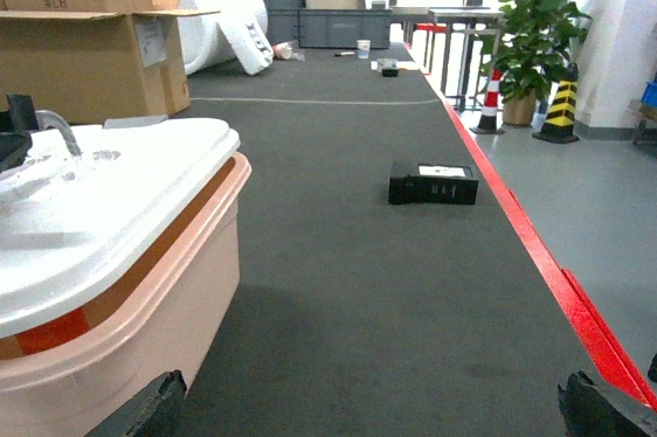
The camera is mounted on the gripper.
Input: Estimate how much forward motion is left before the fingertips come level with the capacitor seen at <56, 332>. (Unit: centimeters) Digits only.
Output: 9
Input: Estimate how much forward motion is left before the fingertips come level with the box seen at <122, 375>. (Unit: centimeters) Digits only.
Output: 11
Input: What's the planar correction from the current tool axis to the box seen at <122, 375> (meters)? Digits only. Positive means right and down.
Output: (-0.12, 0.10)
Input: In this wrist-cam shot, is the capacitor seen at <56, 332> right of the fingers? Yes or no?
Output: no
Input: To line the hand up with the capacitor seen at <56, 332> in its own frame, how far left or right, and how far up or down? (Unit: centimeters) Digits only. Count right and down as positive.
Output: (-13, 6)
